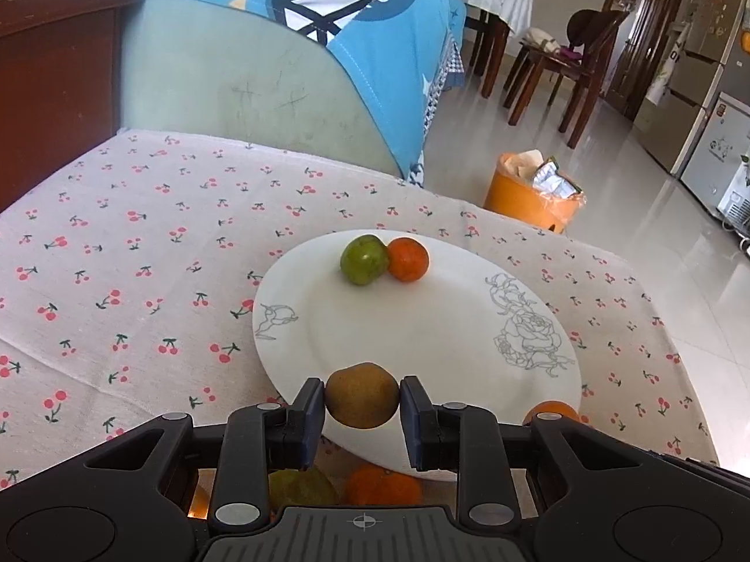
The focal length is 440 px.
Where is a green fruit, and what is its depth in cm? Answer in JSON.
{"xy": [363, 260], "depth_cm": 27.6}
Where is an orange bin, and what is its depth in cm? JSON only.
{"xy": [515, 197], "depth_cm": 79.2}
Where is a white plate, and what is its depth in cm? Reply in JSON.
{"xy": [479, 338], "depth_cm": 27.7}
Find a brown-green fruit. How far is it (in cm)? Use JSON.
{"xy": [363, 394], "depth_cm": 13.9}
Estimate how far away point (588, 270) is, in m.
0.39
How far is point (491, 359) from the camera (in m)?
0.26
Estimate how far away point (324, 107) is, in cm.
38.1
